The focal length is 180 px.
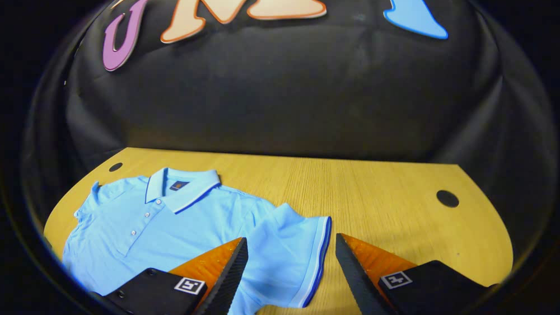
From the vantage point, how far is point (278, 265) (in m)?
0.170

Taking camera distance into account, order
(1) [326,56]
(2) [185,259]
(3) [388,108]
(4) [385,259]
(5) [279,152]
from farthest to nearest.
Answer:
(5) [279,152] > (3) [388,108] > (1) [326,56] > (2) [185,259] > (4) [385,259]

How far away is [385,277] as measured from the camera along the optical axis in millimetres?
61

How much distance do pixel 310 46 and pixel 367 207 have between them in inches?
13.04

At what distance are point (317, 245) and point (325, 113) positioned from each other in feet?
0.876

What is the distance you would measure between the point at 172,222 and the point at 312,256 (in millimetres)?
212

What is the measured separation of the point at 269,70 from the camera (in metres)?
0.302

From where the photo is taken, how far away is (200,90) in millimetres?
339

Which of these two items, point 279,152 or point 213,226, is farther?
point 279,152

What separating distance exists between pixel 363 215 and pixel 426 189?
17.1 cm

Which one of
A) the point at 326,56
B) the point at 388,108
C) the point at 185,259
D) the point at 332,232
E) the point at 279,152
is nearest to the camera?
the point at 185,259

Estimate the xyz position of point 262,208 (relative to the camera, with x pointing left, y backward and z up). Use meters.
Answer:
(0.026, -0.260, -0.088)

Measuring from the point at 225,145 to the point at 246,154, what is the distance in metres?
0.057

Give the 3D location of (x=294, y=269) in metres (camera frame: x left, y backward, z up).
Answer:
(-0.014, -0.164, -0.142)

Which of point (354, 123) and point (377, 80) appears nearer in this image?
point (377, 80)

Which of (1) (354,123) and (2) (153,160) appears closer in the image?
(1) (354,123)

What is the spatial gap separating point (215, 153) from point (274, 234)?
0.303m

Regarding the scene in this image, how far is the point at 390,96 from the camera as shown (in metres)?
0.288

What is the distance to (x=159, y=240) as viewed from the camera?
0.187m

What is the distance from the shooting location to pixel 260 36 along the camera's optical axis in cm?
26.4

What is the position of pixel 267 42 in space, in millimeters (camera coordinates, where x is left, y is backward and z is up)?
(28, -270, 244)

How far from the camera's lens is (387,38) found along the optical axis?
22.2 centimetres

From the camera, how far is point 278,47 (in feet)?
0.901
